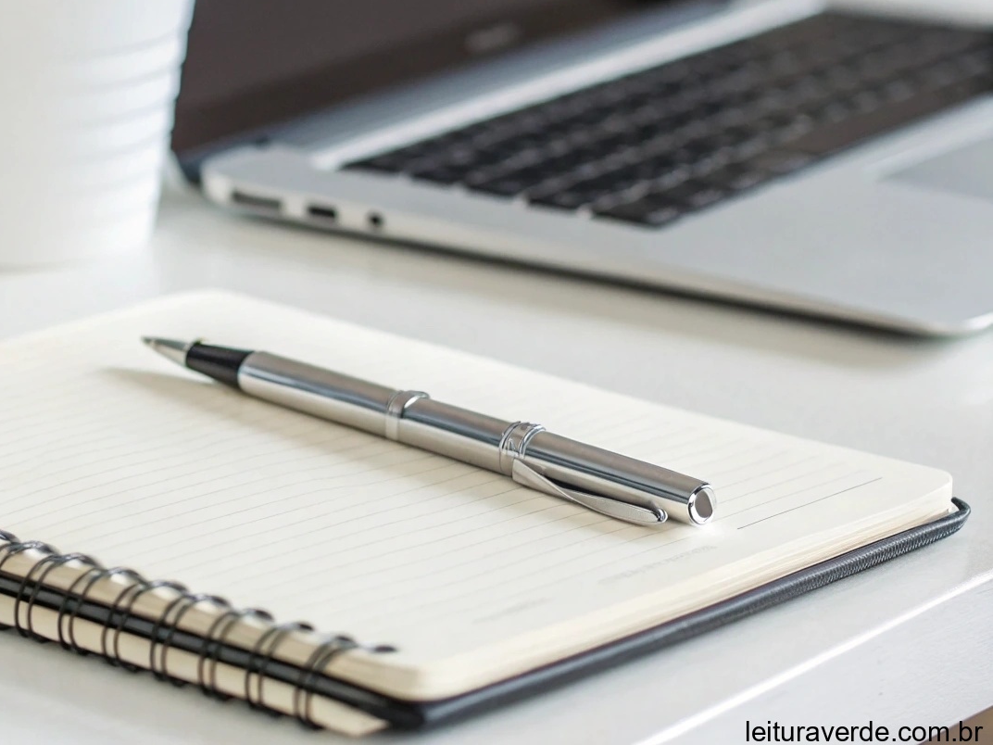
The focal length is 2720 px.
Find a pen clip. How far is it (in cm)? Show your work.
Position in the image: (589, 498)
Endpoints: (513, 473), (665, 522)
Span in the image = √((665 − 513)² + (522 − 473)²) = 160 px
True span ≈ 3.1 cm
Depth = focal length × true span ÷ span in the image = 2720 × 3.1 ÷ 160 = 52.7 cm
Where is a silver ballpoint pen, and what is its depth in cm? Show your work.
Position in the image: (458, 434)
Endpoints: (144, 337), (715, 510)
Span in the image = √((715 − 144)² + (510 − 337)²) = 597 px
True span ≈ 11.9 cm
Depth = focal length × true span ÷ span in the image = 2720 × 11.9 ÷ 597 = 54.2 cm
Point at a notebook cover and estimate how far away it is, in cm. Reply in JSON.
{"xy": [318, 678], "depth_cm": 46.6}
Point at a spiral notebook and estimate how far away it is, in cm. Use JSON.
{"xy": [258, 514], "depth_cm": 52.2}
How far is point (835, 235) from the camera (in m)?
0.695
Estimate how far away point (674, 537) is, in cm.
51.0
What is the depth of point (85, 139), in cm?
70.5
